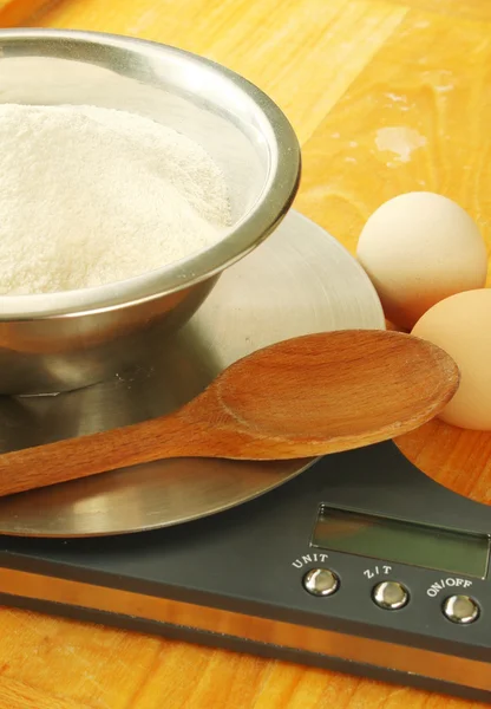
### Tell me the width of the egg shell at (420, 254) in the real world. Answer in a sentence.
Measured across, the egg shell at (420, 254) comes to 4.3 cm.

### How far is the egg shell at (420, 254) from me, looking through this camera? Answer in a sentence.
The distance from the camera to the egg shell at (420, 254) comes out to 58.1 cm.

